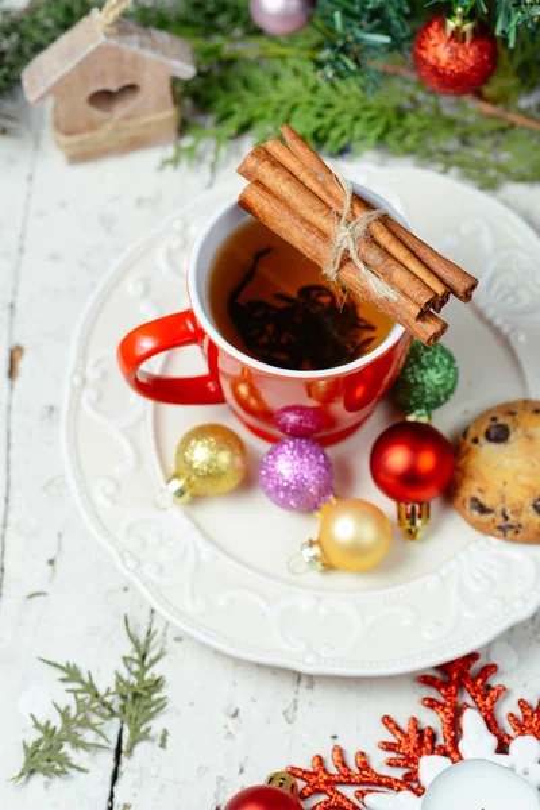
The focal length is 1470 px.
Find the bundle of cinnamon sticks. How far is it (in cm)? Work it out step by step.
Pixel: (378, 246)
Endpoints: (249, 154), (446, 324)
Size in pixels = √((446 - 249)² + (324 - 154)²) = 260 px
Real size ≈ 9.7 cm
Distance = focal length × real size / size in pixels = 1470 × 9.7 / 260 = 54.8 cm
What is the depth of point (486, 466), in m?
0.582
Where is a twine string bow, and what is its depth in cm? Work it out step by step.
Pixel: (351, 243)
Endpoints: (336, 172), (380, 297)
Size in pixels = √((380 - 336)² + (297 - 172)²) = 133 px
Real size ≈ 4.9 cm
Distance = focal length × real size / size in pixels = 1470 × 4.9 / 133 = 54.2 cm
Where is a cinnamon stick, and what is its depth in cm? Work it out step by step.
Pixel: (323, 253)
Endpoints: (245, 191), (436, 339)
Size in pixels = √((436 - 245)² + (339 - 191)²) = 242 px
Real size ≈ 9.1 cm
Distance = focal length × real size / size in pixels = 1470 × 9.1 / 242 = 55.3 cm
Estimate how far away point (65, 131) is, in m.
0.692
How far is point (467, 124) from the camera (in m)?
0.694
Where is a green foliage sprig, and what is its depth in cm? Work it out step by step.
Pixel: (97, 710)
Endpoints: (14, 779), (164, 654)
Size in pixels = √((164 - 14)² + (779 - 654)²) = 195 px
Real size ≈ 7.8 cm
Distance = focal length × real size / size in pixels = 1470 × 7.8 / 195 = 58.8 cm
